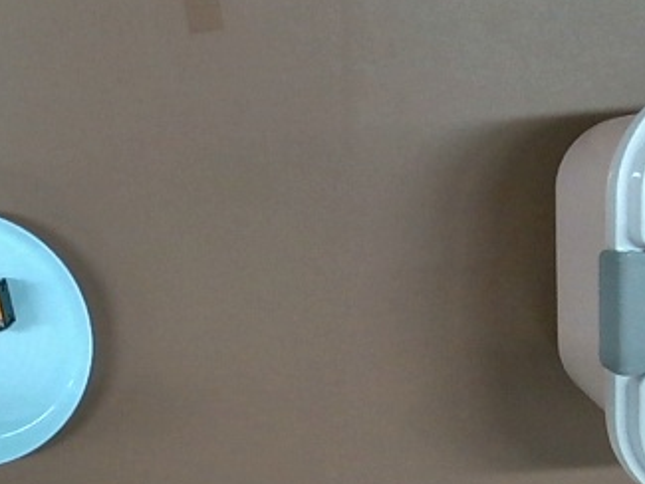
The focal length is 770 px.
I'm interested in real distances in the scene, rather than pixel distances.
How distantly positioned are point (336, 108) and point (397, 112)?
4.2 cm

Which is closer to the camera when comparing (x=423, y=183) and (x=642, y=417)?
(x=642, y=417)

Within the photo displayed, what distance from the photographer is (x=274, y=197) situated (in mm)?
537

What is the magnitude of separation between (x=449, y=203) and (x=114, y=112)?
0.788 feet

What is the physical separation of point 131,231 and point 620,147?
1.009ft

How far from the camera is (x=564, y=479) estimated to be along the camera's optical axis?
0.589 metres

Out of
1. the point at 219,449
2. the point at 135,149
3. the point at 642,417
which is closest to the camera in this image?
the point at 642,417

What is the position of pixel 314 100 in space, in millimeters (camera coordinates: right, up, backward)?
(-7, 96, -531)

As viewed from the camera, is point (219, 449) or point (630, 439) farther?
point (219, 449)

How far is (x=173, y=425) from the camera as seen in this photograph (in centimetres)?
54.9

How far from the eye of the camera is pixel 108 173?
0.520 m

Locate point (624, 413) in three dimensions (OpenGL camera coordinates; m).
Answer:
(0.157, -0.091, -0.425)

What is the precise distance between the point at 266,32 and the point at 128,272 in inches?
7.50

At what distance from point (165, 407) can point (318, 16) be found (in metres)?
0.294

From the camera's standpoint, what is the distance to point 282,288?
546 mm

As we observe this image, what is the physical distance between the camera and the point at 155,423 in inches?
21.54

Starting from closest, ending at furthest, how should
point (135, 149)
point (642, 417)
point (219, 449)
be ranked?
point (642, 417), point (135, 149), point (219, 449)

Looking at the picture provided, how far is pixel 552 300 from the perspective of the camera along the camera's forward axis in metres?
0.570

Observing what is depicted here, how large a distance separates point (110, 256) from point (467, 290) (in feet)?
0.832

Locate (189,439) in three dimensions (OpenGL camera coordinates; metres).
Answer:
(-0.098, -0.145, -0.551)

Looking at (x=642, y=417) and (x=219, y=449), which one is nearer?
(x=642, y=417)

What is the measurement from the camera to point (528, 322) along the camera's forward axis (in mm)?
570

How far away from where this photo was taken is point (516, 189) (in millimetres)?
556
